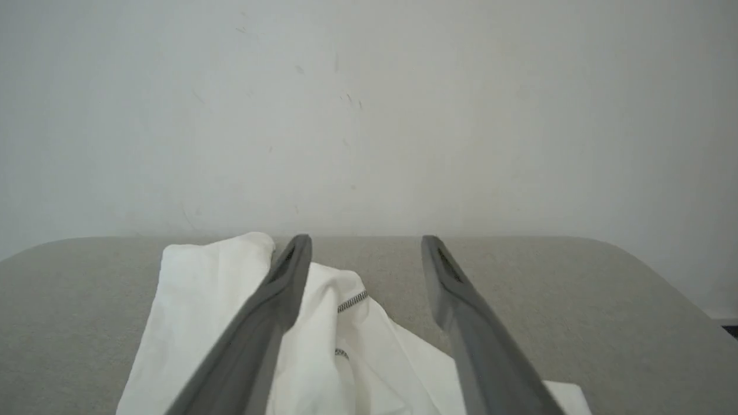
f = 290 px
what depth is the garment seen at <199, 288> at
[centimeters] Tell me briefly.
I'd say 33cm.
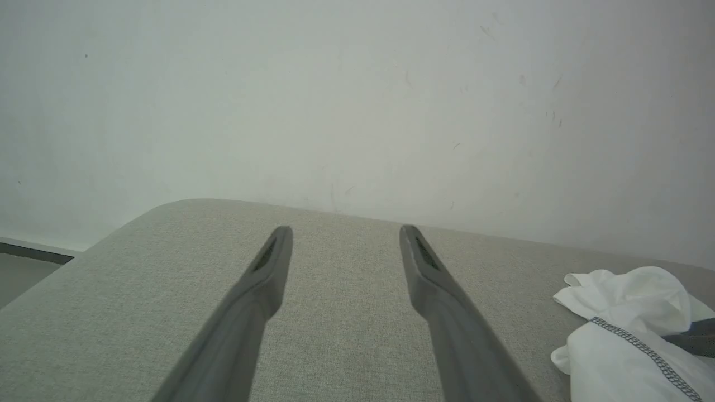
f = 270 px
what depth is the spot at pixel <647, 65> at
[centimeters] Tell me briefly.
I'd say 45cm.
